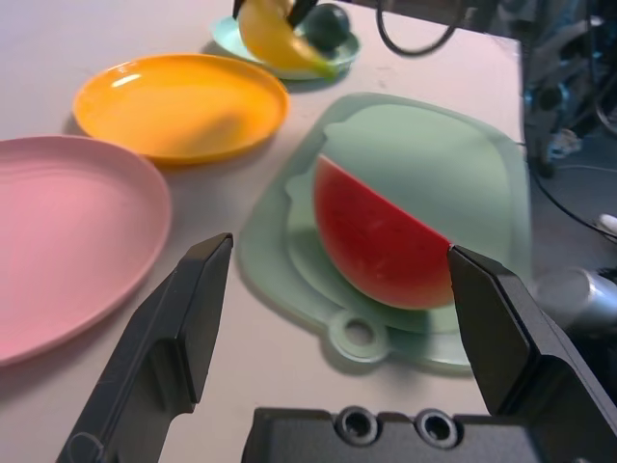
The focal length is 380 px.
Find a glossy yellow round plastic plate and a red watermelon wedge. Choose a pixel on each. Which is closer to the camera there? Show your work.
Glossy yellow round plastic plate: at (174, 108), depth: about 39.4 cm
Red watermelon wedge: at (387, 253), depth: about 22.9 cm
Comparison: 22.9 < 39.4
Answer: red watermelon wedge
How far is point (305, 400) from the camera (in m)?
0.217
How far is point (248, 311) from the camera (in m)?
0.252
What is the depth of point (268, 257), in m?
0.283
